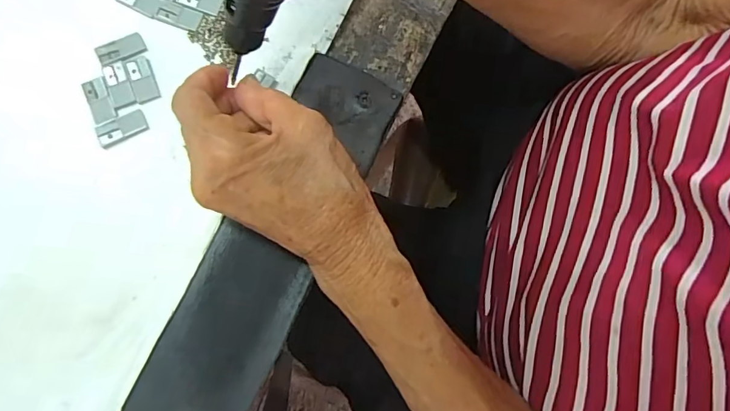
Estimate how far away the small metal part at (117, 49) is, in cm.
28.0
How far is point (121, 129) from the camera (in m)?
0.263
